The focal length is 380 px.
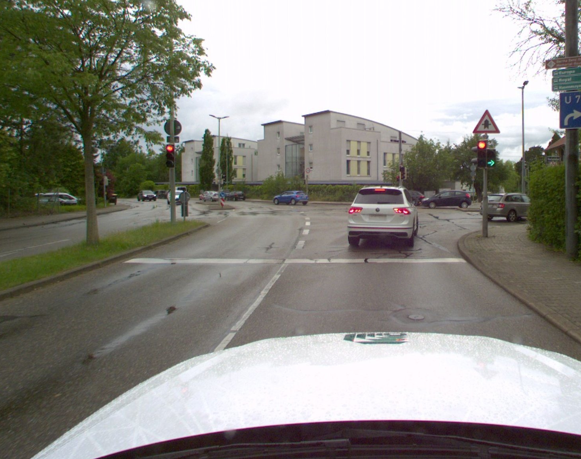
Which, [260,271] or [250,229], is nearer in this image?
[260,271]

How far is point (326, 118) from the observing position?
54640 millimetres

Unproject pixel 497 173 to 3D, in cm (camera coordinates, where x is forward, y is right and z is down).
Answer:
(5404, 3218, -829)

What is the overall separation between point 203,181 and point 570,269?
76692 millimetres

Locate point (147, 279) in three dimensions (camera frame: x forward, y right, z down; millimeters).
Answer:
(7268, -2298, 792)

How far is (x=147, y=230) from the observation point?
1317 centimetres

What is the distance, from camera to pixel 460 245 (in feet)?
30.4

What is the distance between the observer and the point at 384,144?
56.8 m

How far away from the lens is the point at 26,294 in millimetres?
6637

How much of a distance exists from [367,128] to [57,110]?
5241 centimetres

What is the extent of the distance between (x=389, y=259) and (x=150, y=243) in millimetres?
6279

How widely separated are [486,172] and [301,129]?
105ft

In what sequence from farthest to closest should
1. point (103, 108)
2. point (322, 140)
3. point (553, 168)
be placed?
point (322, 140) > point (103, 108) > point (553, 168)

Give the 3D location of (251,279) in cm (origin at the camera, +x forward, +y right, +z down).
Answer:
(697, -58, 82)

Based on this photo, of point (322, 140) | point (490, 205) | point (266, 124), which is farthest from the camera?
point (266, 124)

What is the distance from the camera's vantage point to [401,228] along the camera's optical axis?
9.31m

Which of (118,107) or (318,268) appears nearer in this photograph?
(318,268)

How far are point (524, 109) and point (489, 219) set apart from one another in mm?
11212

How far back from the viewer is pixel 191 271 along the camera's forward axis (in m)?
7.82

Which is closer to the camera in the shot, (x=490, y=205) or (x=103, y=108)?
(x=103, y=108)

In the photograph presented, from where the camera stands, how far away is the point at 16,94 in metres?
8.48

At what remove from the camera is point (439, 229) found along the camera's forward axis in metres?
14.1

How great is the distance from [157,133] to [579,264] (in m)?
11.0
